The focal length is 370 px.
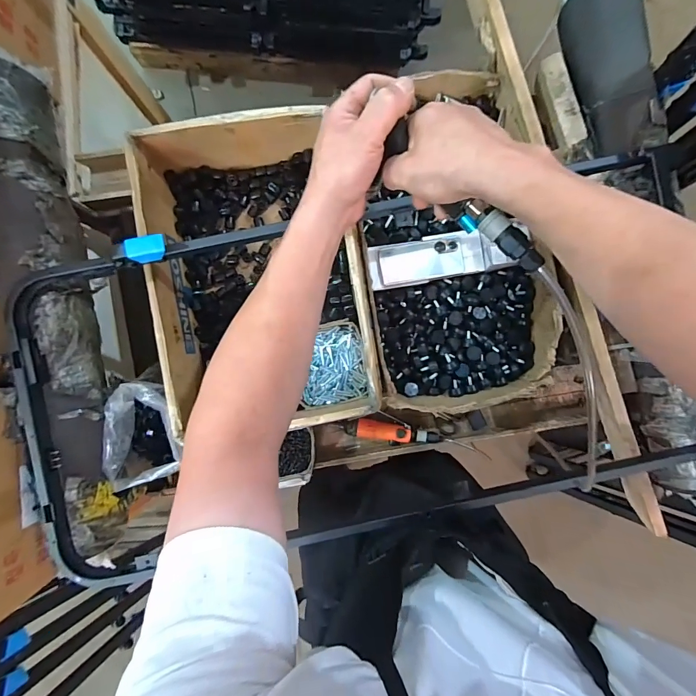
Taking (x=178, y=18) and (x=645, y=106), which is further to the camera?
(x=178, y=18)

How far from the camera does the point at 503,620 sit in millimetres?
313

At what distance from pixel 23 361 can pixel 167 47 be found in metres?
1.391

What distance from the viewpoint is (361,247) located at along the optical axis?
2.139 feet

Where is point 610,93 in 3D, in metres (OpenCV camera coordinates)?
(0.438, -0.424, 0.622)

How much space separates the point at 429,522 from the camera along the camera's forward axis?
1.846ft

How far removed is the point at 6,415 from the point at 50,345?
0.130 m

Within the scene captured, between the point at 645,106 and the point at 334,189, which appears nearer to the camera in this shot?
the point at 334,189

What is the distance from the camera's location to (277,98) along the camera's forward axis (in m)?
1.526

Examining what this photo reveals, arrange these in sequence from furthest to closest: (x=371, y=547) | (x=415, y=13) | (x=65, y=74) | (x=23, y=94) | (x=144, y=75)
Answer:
(x=144, y=75)
(x=415, y=13)
(x=65, y=74)
(x=23, y=94)
(x=371, y=547)

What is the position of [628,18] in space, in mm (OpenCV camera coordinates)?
(463, -545, 617)

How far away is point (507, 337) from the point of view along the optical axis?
29.10 inches

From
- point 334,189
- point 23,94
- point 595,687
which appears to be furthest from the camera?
point 23,94

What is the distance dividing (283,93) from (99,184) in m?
0.883

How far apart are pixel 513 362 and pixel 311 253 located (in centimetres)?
53.5

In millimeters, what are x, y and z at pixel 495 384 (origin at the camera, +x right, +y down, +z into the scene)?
(285, 70, 722)

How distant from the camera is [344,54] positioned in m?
1.334

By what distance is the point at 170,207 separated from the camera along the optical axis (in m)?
0.728

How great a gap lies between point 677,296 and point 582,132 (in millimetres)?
570

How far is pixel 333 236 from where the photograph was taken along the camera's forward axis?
1.205 ft

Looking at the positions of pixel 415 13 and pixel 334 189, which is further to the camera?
pixel 415 13

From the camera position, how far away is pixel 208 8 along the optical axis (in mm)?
1265

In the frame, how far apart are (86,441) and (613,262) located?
0.771 metres
